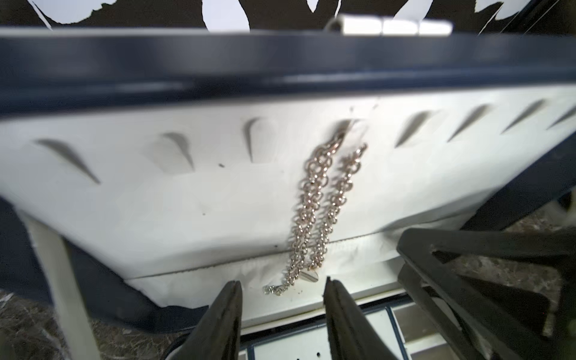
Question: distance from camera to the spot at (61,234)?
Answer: 7.2 centimeters.

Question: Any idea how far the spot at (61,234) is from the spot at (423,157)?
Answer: 13.7 centimeters.

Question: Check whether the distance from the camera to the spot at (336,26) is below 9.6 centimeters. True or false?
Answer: True.

